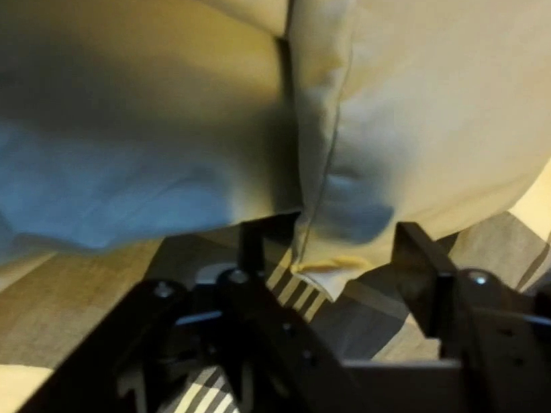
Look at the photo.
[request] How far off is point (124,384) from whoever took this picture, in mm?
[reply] 88
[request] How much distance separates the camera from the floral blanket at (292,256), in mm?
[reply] no floral blanket in view
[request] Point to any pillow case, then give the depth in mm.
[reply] (448,86), 160 mm
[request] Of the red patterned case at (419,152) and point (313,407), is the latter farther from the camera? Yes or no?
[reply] not in the image
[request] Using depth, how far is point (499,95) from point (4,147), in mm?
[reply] 156
